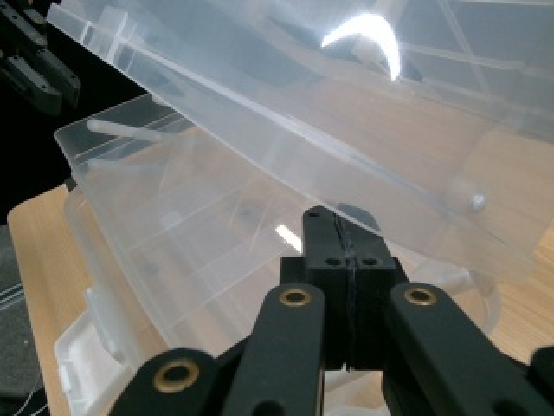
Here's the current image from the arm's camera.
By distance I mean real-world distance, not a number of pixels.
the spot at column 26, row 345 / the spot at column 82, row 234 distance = 102 cm.
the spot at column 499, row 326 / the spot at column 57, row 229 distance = 49 cm.
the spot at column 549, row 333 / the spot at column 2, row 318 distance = 139 cm.
